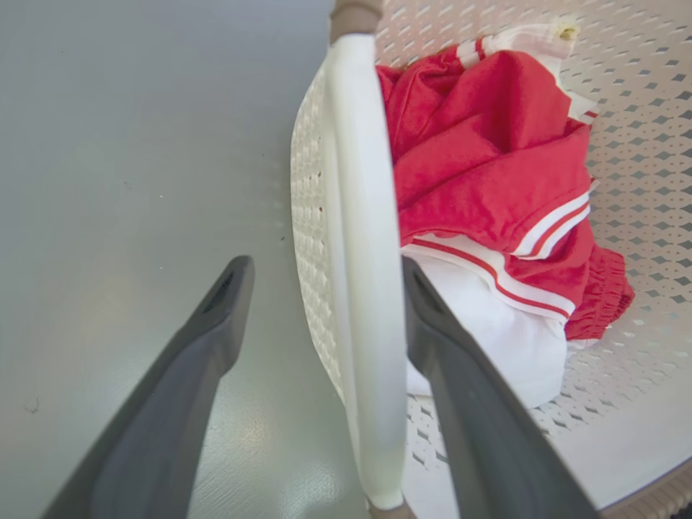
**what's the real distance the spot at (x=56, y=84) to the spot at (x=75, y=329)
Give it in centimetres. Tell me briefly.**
About 19.1 centimeters apart.

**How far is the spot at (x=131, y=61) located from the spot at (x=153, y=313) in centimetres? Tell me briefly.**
Straight line: 20.0 centimeters.

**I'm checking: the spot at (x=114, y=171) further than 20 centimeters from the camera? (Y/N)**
Y

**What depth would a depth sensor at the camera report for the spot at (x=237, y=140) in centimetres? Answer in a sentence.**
It's 24.0 centimeters away.

